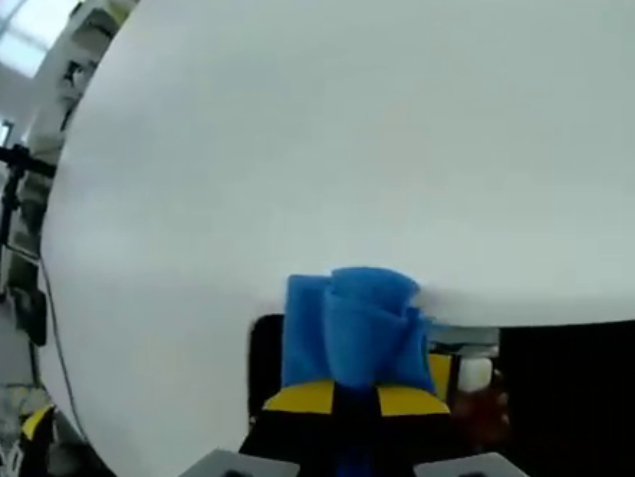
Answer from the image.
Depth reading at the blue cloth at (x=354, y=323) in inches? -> The camera is 3.9 inches from the blue cloth at (x=354, y=323).
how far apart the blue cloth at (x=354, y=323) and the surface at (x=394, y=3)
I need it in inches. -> My estimate is 8.5 inches.
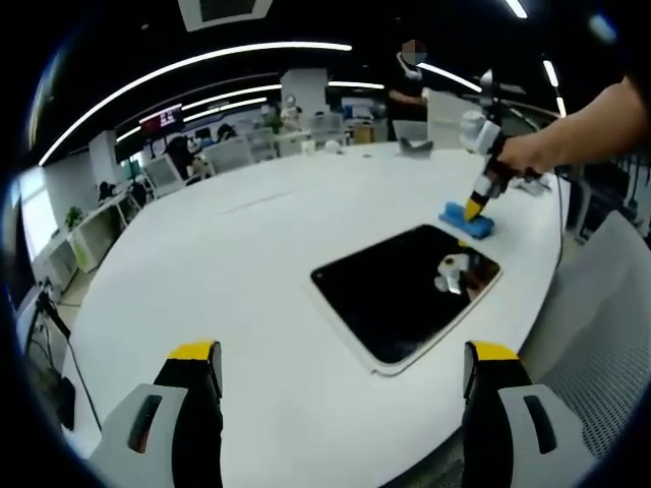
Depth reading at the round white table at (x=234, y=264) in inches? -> The camera is 12.2 inches from the round white table at (x=234, y=264).
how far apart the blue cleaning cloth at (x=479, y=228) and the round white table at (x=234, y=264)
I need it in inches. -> My estimate is 16.2 inches.
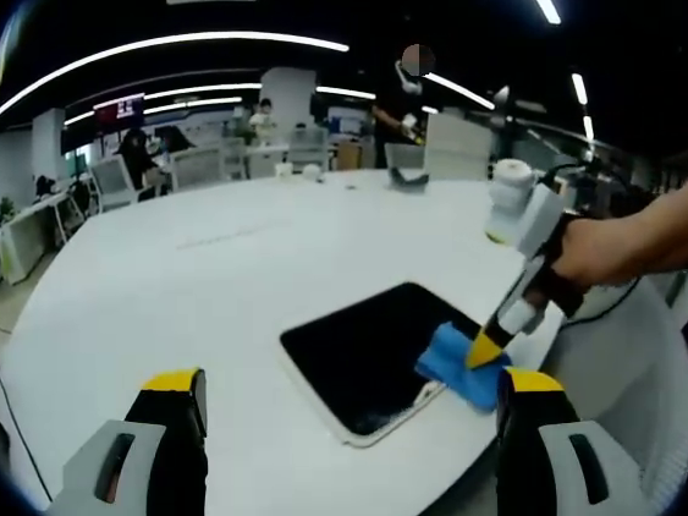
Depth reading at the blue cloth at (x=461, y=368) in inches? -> The camera is 9.1 inches from the blue cloth at (x=461, y=368).
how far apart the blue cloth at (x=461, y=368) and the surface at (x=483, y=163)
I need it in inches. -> My estimate is 64.0 inches.
